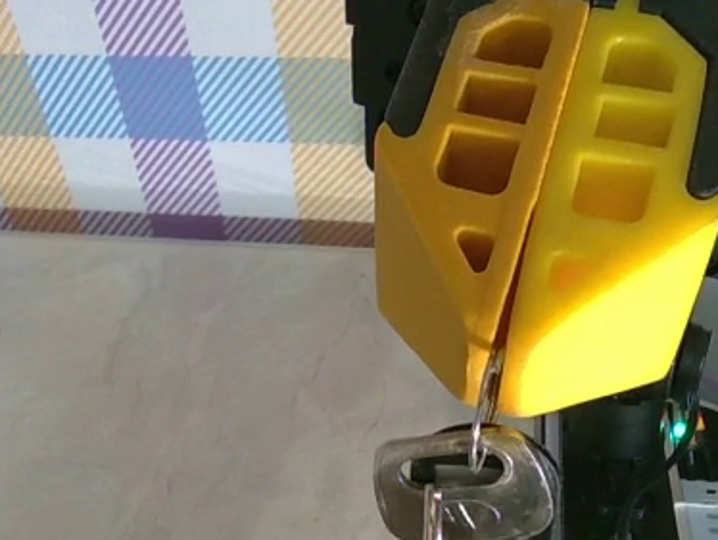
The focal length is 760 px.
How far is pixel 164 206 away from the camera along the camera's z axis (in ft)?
2.857

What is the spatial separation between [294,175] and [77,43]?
246 mm

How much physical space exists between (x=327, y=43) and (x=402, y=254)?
659 mm

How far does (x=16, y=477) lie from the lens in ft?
1.753

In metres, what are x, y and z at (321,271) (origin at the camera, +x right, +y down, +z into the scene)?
(-0.034, 0.003, 0.725)

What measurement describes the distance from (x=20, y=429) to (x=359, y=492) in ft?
0.870

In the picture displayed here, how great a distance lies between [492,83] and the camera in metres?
0.113

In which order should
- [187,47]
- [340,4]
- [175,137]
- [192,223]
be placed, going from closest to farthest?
[340,4] < [187,47] < [175,137] < [192,223]

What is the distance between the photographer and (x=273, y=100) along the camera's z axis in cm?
77.6

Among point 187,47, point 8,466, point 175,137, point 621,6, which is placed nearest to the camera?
point 621,6

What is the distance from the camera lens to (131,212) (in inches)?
34.85

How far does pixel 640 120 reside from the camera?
0.108 m

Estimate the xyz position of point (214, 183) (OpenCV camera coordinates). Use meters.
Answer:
(-0.155, -0.092, 0.842)

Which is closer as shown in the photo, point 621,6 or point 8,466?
point 621,6

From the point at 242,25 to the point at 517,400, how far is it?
0.701 meters

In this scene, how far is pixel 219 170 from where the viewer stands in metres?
0.831

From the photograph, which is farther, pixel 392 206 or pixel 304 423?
pixel 304 423

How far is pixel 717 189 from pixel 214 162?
764mm

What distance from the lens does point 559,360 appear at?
0.096 meters

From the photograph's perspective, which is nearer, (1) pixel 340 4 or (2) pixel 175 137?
(1) pixel 340 4

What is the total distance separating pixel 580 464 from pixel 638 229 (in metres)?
0.421

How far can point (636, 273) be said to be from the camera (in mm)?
95

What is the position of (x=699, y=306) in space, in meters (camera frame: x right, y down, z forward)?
(0.298, 0.032, 0.634)
